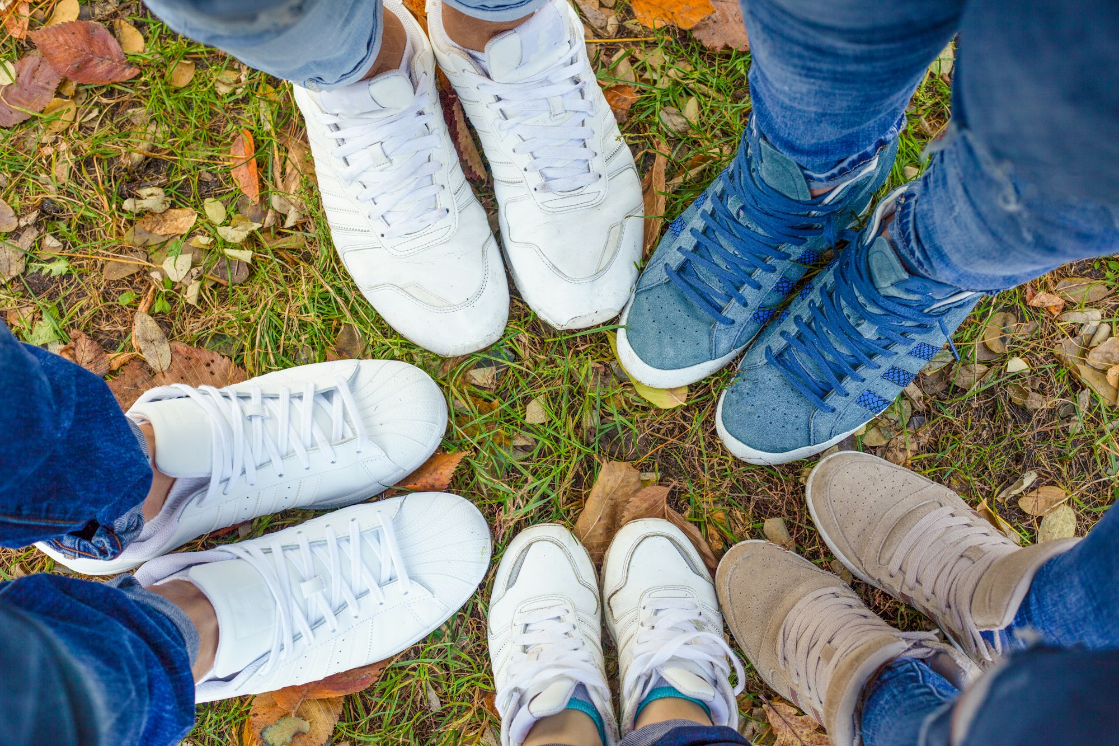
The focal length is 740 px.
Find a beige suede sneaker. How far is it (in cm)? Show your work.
Location: (923, 545)
Edge pixels: (811, 474), (1017, 608)
Span in the image = sqrt((1017 - 811)^2 + (608 - 474)^2) = 246 px
Actual span: about 17.0 cm
Distance = focal length * actual span / span in the image = 740 * 17.0 / 246 = 51.1 cm
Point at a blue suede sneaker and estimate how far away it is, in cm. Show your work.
Location: (734, 261)
Edge pixels: (626, 371), (893, 142)
Span in the image = sqrt((893 - 626)^2 + (371 - 142)^2) = 352 px
Actual span: about 24.2 cm
Distance = focal length * actual span / span in the image = 740 * 24.2 / 352 = 50.9 cm
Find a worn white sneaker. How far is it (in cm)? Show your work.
Location: (278, 447)
Edge pixels: (37, 544), (440, 393)
Span in the image = sqrt((440 - 37)^2 + (544 - 393)^2) = 430 px
Actual span: about 30.7 cm
Distance = focal length * actual span / span in the image = 740 * 30.7 / 430 = 52.8 cm
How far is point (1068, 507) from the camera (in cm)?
56.1
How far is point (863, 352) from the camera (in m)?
0.484
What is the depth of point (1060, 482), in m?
0.565
